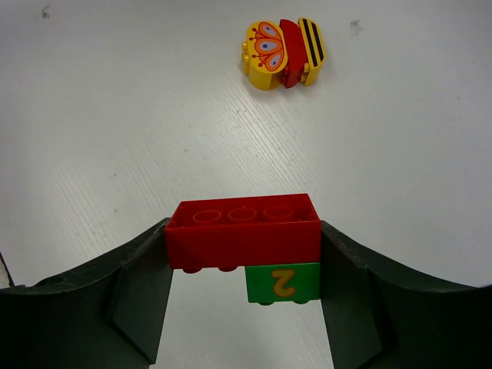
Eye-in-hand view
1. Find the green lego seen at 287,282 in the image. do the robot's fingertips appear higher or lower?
higher
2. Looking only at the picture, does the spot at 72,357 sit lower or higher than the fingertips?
lower
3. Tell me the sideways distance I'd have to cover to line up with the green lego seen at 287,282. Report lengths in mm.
19 mm to the right
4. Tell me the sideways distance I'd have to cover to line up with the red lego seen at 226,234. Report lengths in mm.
7 mm to the left
